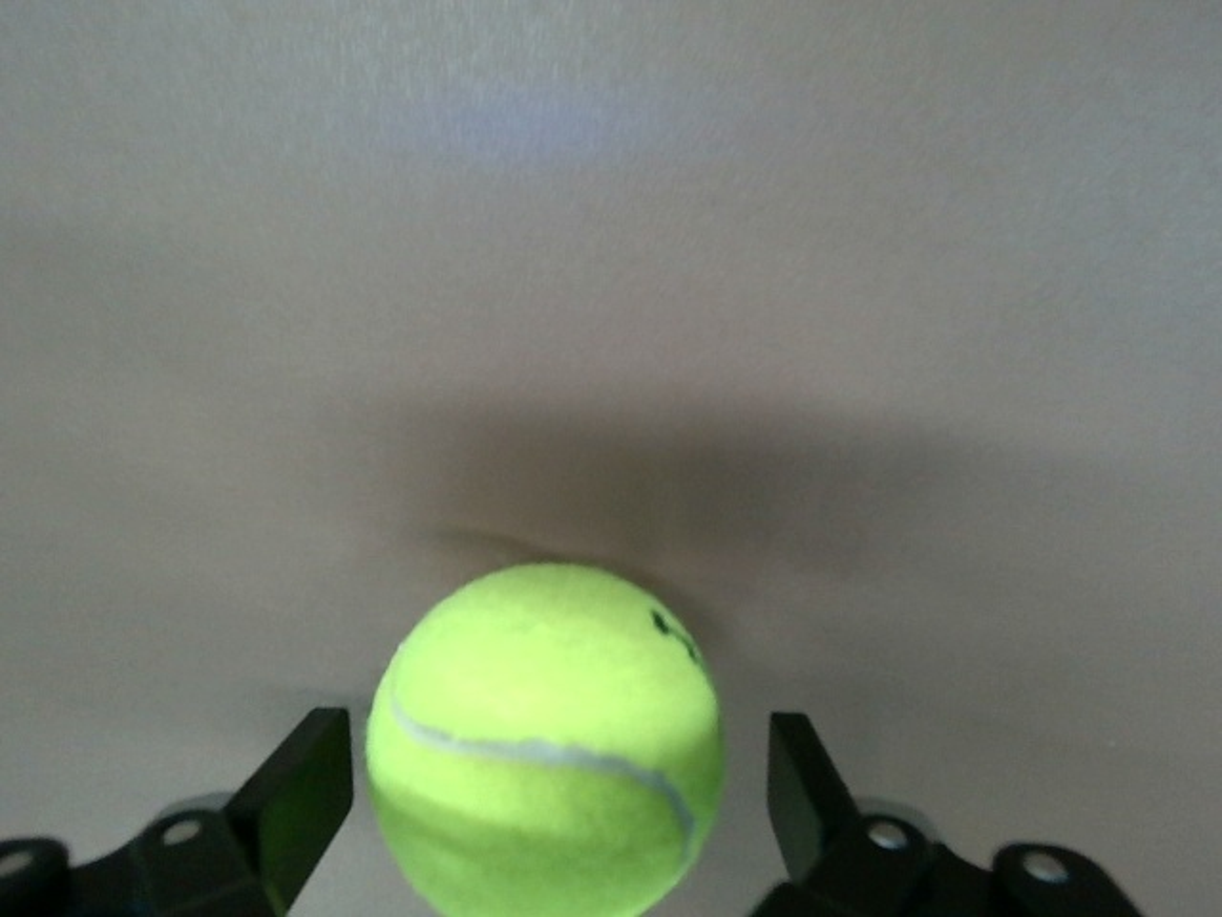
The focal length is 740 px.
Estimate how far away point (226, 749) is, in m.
0.164
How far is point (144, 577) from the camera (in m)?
0.152
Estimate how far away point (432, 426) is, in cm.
14.5
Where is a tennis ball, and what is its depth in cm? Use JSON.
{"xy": [545, 759], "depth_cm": 11.8}
